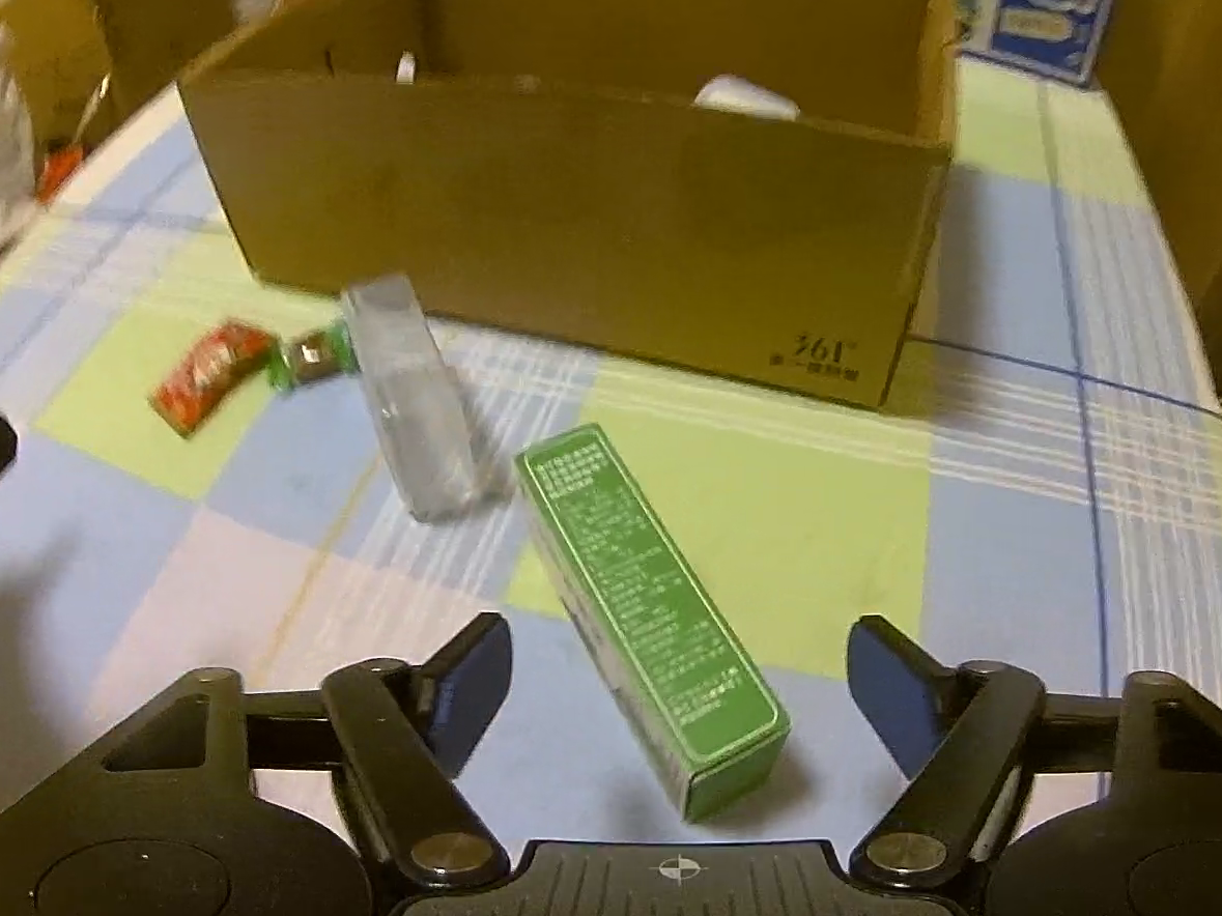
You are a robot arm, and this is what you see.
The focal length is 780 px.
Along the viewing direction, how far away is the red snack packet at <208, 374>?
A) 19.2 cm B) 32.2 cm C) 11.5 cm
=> B) 32.2 cm
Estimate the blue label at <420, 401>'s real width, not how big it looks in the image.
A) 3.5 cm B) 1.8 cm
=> A) 3.5 cm
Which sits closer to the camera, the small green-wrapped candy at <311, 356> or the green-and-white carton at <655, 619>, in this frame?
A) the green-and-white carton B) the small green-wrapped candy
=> A) the green-and-white carton
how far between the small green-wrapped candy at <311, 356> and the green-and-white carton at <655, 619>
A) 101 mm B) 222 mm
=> B) 222 mm
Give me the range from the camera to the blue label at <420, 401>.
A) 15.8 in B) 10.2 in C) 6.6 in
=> B) 10.2 in
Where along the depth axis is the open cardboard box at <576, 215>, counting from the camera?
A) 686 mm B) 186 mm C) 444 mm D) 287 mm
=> D) 287 mm
